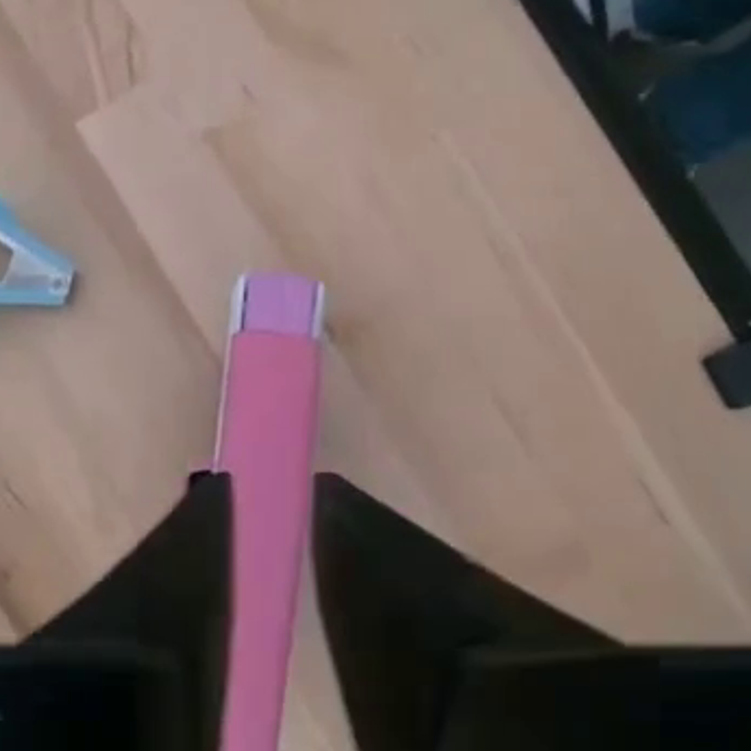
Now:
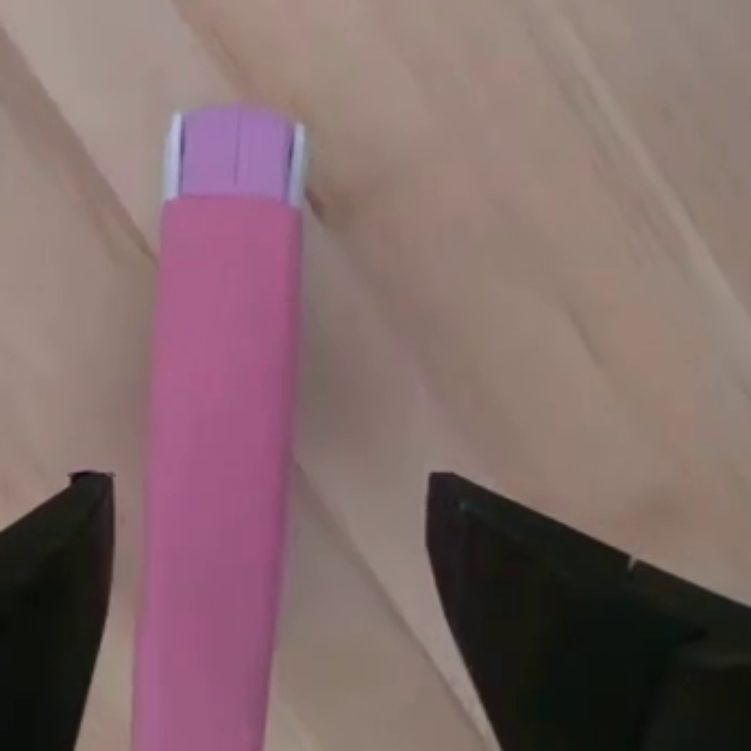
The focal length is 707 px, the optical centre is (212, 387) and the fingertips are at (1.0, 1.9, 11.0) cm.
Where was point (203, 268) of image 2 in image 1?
[258, 377]
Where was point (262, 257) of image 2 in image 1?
[295, 372]
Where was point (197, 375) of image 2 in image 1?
[252, 443]
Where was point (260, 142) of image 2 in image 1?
[295, 297]
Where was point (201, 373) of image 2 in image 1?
[255, 442]
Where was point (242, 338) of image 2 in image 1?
[282, 422]
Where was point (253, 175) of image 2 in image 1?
[290, 319]
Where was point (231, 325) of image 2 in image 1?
[275, 413]
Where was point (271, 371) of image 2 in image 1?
[299, 444]
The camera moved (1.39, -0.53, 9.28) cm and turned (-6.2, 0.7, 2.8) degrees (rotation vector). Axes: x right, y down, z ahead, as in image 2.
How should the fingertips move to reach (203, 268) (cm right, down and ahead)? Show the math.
Same point in image 1: (258, 377)
Lens distortion: small
Without the rotation = (258, 377) rotated by (6.2, -0.7, -2.8) degrees = (247, 298)
Disparity in x = 247 - 203 = 44 px
Pixels from centre = 247 - 212 = 35 px
Depth = (focal length * move right - pixels from centre * move ahead) / disparity = (707 * 1.39 - 35 * 9.28) / 44 = (982.73 - 324.8) / 44 = 657.93 / 44 = 15.0 cm
Right of the camera = (x - centre x) * depth / focal length = (203 - 212) * 15.0 / 707 = -0.2 cm
Down from the camera = (y - centre y) * depth / focal length = (268 - 387) * 15.0 / 707 = -2.5 cm
From the fingertips = (right, down, depth) - fingertips = (-0.2, -2.5, 15.0) - (1.0, 1.9, 11.0) = (-1.2, -4.4, 4.0) cm
Between the fingers? no
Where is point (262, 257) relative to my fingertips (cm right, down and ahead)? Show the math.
Same point in image 1: (295, 372)
Lens distortion: small
Without the rotation = (295, 372) rotated by (6.2, -0.7, -2.8) degrees = (284, 291)
Disparity in y = 291 - 257 = 34 px
Pixels from centre = 291 - 387 = -96 px
Depth = (focal length * move down - pixels from centre * move ahead) / disparity = (707 * (-0.53) - (-96) * 9.28) / 34 = (-374.71 - (-890.88)) / 34 = 516.17 / 34 = 15.2 cm
Right of the camera = (x - centre x) * depth / focal length = (262 - 212) * 15.2 / 707 = 1.1 cm
Down from the camera = (y - centre y) * depth / focal length = (257 - 387) * 15.2 / 707 = -2.8 cm
From the fingertips = (right, down, depth) - fingertips = (1.1, -2.8, 15.2) - (1.0, 1.9, 11.0) = (0.1, -4.7, 4.2) cm
Between the fingers? no
